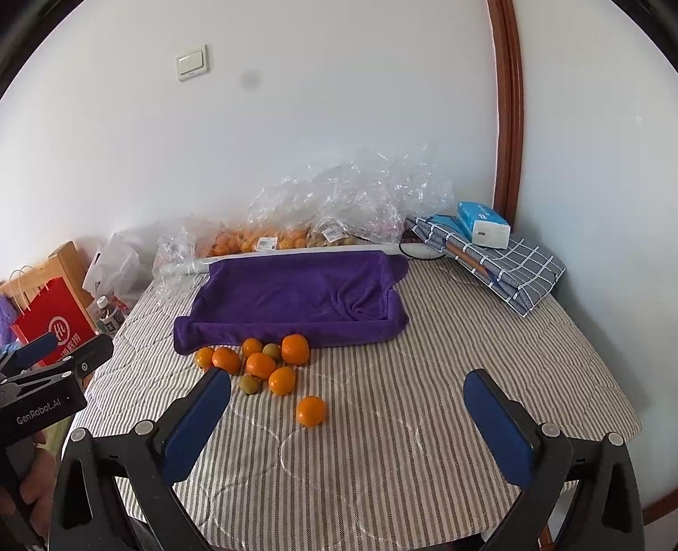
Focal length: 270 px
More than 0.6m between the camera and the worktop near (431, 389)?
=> No
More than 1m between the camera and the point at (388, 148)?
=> No
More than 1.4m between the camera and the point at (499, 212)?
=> No
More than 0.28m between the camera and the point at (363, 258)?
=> Yes
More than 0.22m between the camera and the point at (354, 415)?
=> Yes
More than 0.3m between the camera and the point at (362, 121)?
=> Yes
